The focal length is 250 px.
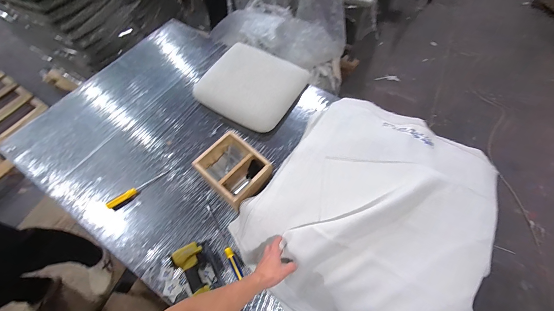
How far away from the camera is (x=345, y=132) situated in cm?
79.9

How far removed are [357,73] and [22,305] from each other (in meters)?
2.66

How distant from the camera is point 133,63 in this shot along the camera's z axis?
125.3 cm

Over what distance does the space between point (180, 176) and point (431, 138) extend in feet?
3.01

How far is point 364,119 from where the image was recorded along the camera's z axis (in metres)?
0.85

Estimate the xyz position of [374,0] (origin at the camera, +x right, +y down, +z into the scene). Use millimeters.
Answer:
(700, -1107, 1753)

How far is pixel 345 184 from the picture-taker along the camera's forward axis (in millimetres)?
719

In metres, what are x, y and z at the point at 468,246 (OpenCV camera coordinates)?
(0.498, 0.237, 0.636)

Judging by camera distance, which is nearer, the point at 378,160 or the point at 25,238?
the point at 378,160

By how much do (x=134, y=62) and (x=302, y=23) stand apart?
1.10 m

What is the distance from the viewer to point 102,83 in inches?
46.25

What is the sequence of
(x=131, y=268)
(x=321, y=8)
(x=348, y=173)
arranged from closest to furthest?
1. (x=348, y=173)
2. (x=131, y=268)
3. (x=321, y=8)

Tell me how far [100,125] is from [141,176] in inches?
13.15

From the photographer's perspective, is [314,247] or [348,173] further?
[348,173]

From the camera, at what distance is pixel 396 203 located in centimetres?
65.1

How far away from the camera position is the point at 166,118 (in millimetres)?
1099

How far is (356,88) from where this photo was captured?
7.294 feet

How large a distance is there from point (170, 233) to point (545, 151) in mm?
2370

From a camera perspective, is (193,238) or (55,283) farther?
(55,283)

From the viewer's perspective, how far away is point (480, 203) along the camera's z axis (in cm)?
69.3

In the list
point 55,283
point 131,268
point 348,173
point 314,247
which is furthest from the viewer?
point 55,283

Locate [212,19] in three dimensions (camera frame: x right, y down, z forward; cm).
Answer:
(-49.7, -104.1, 187.8)

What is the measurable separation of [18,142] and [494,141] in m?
2.82
